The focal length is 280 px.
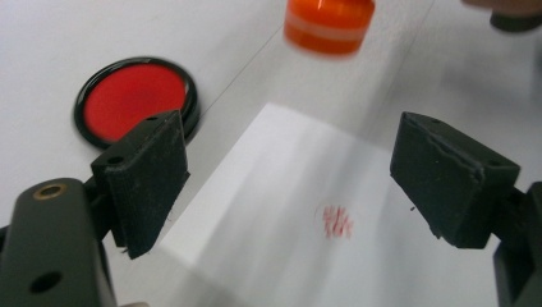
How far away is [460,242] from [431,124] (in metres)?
0.036

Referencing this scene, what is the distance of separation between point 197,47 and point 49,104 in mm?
100

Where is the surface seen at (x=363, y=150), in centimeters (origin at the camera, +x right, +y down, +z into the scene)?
(5.4, -0.2, 16.1)

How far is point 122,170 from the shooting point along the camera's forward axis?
66 millimetres

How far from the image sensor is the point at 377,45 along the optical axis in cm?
20.6

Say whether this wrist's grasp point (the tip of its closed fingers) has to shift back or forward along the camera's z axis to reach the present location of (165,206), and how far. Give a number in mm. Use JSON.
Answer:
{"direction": "back", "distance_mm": 22}

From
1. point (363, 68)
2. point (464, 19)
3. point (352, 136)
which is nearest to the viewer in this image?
point (352, 136)

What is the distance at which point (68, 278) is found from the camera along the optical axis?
0.045m

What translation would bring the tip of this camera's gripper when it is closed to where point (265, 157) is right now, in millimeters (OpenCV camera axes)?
(-8, 7, 49)

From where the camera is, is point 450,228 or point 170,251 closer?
point 450,228

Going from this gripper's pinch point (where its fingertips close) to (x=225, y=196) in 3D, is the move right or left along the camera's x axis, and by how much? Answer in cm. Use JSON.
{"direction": "left", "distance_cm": 2.9}

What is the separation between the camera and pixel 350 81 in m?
0.187

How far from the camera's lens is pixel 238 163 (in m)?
0.155

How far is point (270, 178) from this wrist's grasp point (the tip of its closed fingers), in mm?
47

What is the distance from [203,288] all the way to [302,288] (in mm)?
44

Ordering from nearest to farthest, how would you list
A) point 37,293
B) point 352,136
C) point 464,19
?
point 37,293
point 352,136
point 464,19

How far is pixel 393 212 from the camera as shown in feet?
0.469

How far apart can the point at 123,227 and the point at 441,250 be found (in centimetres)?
14.0

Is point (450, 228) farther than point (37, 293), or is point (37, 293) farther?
point (450, 228)

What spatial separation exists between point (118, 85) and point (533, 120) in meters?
0.258

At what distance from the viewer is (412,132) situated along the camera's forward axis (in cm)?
9.2

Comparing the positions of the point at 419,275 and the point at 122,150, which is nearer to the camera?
the point at 122,150

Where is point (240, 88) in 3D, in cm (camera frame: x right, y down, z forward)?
(-2.0, -4.2, 18.1)

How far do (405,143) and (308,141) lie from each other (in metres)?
0.072

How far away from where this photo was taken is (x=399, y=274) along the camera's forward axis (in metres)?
0.129

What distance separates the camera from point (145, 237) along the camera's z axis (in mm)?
73

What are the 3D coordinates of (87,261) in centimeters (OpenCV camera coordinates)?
(-3.2, 1.9, 4.8)
